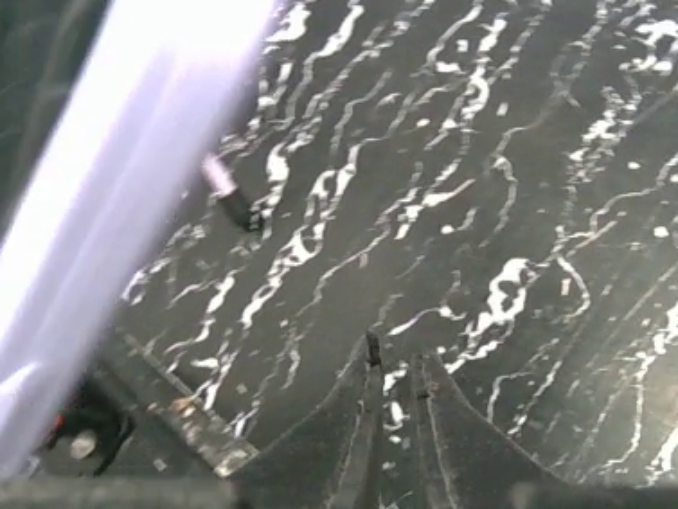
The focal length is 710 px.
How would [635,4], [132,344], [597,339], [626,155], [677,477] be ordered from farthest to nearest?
[132,344], [635,4], [626,155], [597,339], [677,477]

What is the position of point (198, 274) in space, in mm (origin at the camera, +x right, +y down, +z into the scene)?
(-107, 16, 557)

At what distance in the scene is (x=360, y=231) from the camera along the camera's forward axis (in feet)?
1.651

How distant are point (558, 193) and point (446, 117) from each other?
0.348 ft

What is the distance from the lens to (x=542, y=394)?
402mm

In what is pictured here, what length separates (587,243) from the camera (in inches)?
16.67

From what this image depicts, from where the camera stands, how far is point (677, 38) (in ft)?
1.466

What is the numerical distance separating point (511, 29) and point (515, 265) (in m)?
0.186

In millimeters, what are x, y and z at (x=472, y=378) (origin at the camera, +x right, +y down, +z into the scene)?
(82, 76, 425)

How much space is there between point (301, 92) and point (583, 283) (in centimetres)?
28.4

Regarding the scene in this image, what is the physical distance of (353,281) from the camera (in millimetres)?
491

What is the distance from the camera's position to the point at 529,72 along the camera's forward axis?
489 mm

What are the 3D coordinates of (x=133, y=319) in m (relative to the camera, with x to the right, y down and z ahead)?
(-0.160, 0.051, 0.570)

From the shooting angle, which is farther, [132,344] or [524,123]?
[132,344]

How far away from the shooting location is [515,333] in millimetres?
424

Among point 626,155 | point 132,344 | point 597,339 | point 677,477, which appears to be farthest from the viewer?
point 132,344

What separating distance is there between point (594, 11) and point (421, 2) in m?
0.139

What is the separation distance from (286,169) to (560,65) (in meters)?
0.218

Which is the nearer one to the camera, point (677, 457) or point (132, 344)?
point (677, 457)

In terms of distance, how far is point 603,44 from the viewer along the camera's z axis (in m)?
0.471

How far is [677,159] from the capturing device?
418 mm

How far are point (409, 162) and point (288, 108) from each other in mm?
128

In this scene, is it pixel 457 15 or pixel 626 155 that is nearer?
pixel 626 155
